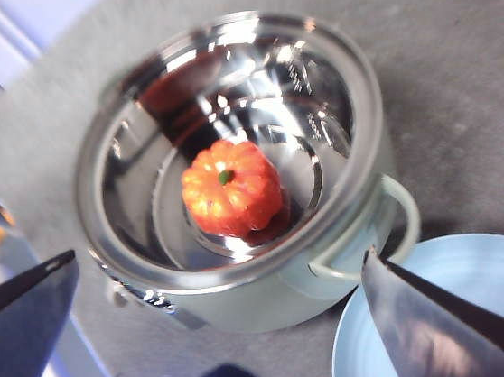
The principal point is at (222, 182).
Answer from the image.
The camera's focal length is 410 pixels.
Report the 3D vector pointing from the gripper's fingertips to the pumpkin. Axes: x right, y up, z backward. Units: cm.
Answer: (0.7, 2.2, -17.0)
